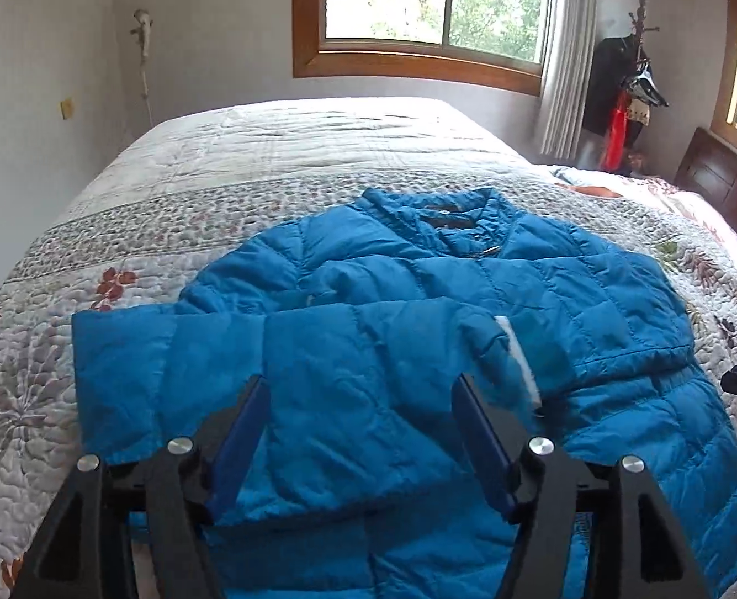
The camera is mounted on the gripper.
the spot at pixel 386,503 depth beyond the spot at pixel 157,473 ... 0.09 metres
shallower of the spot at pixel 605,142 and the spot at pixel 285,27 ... The spot at pixel 285,27
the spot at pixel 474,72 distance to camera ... 1.56 metres
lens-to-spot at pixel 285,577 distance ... 0.12 metres
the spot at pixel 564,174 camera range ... 1.38 metres
